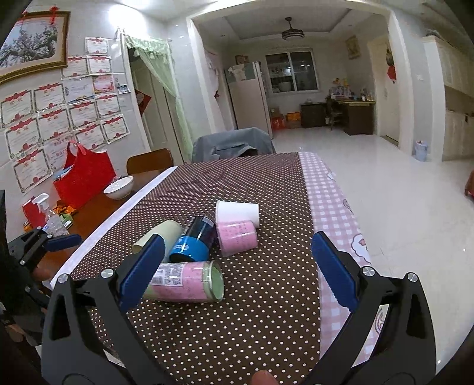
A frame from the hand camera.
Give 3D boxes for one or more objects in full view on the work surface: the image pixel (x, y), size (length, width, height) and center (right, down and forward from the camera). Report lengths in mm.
- pink cup: [236, 237], [65, 36, 59], [4, 89, 322] mm

